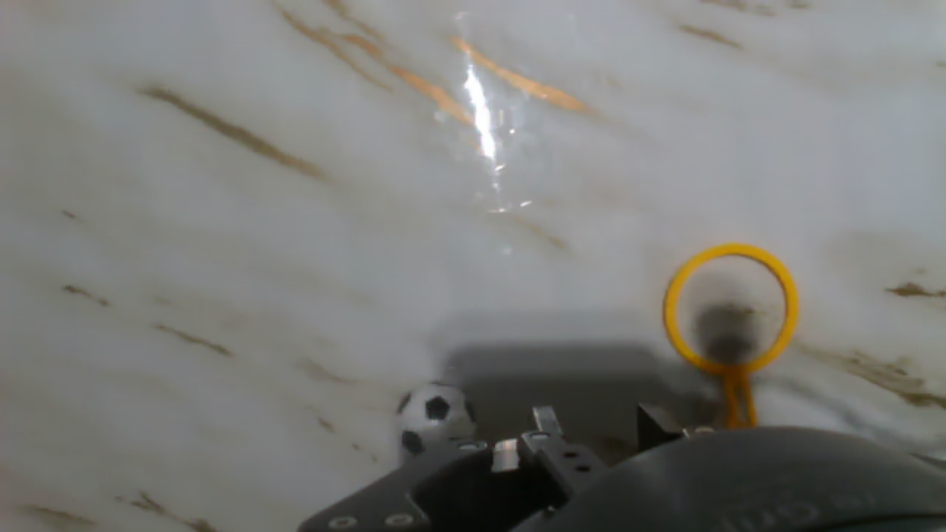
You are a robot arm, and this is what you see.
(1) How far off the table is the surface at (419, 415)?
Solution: 3.2 centimetres
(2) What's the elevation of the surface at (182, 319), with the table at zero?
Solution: 0.0 centimetres
